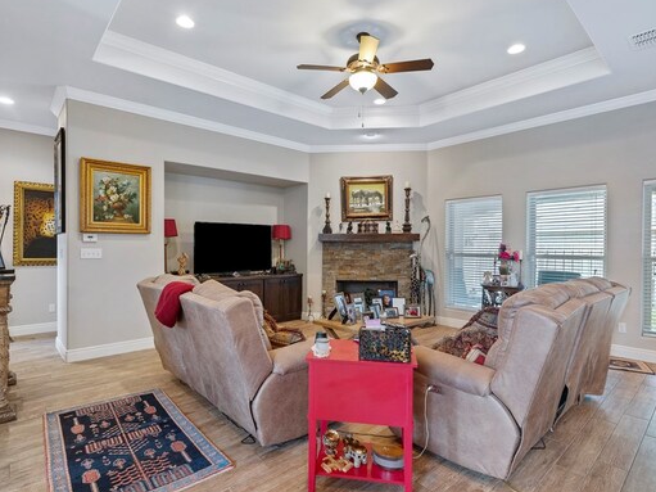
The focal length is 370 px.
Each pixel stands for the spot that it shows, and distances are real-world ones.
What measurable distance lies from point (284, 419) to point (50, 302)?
193 inches

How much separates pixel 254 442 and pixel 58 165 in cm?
396

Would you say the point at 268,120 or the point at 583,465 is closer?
the point at 583,465

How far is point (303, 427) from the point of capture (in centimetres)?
239

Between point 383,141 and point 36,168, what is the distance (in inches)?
208

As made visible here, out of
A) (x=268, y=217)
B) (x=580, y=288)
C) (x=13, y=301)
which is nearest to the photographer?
(x=580, y=288)

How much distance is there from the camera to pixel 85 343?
405cm

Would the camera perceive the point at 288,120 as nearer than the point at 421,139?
Yes

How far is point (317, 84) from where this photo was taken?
453cm

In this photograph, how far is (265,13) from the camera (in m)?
3.17

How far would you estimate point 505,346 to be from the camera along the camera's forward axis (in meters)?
1.96

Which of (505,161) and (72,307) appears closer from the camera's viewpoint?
(72,307)

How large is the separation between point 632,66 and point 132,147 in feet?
17.8

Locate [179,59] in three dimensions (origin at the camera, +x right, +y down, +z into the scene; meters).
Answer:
(-1.60, -1.99, 3.92)

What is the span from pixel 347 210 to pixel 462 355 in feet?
13.1

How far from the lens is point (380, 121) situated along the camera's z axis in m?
5.44

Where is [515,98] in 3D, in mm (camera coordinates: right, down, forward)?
(2244, -1766, 4491)

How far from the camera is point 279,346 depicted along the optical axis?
284 centimetres

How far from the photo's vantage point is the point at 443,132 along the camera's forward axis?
18.6ft

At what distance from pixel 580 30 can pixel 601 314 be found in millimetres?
2639

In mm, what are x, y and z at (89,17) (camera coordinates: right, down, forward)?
(-1884, -1799, 2877)

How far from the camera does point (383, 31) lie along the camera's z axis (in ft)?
11.4

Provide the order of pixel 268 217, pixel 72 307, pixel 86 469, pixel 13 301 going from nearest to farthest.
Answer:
pixel 86 469 → pixel 72 307 → pixel 13 301 → pixel 268 217
